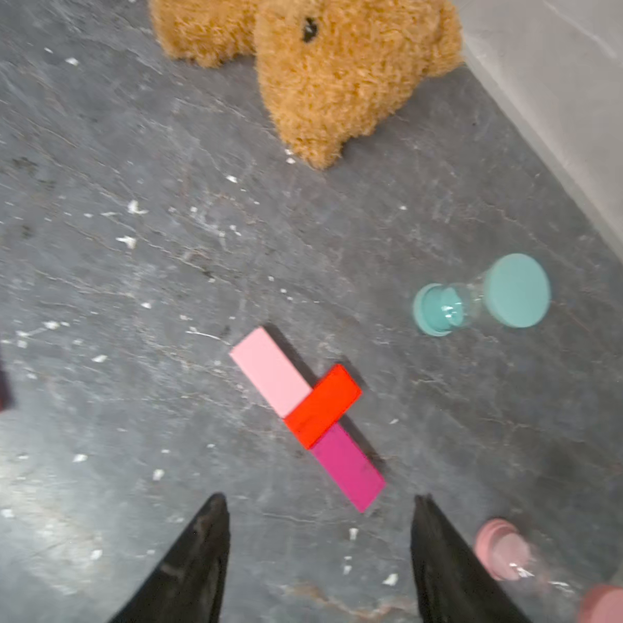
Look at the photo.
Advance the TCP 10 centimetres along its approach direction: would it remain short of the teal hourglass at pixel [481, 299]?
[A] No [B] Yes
[B]
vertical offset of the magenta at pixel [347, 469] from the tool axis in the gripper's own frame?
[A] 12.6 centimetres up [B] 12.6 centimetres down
[B]
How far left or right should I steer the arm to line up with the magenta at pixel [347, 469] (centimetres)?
1.5 centimetres to the right
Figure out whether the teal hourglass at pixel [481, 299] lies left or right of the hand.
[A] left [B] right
[B]
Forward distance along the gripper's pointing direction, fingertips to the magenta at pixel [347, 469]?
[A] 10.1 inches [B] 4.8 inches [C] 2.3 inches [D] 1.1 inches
[B]
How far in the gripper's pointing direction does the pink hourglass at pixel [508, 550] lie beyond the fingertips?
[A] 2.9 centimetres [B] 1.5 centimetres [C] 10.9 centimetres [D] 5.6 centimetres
[C]
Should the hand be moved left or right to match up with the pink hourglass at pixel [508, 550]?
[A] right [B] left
[A]
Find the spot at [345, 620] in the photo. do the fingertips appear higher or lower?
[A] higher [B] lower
[A]
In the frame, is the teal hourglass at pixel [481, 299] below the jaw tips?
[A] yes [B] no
[B]
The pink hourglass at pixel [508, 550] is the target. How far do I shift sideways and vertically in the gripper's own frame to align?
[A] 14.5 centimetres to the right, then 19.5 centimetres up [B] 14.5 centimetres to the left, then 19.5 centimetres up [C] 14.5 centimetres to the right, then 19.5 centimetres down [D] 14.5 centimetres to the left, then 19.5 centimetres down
[C]
